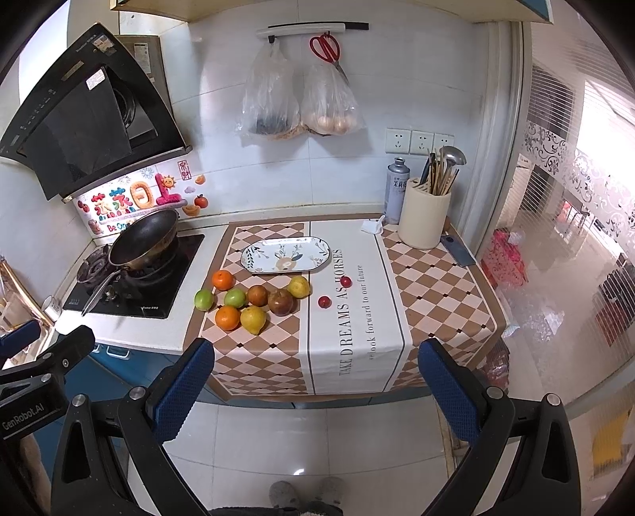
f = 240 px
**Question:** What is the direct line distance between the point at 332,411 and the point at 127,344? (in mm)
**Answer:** 983

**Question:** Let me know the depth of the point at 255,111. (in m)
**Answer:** 0.555

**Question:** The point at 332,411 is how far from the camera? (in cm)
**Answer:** 109.6

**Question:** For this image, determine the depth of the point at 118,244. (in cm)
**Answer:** 70.5

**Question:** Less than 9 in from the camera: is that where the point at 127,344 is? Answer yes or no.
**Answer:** No

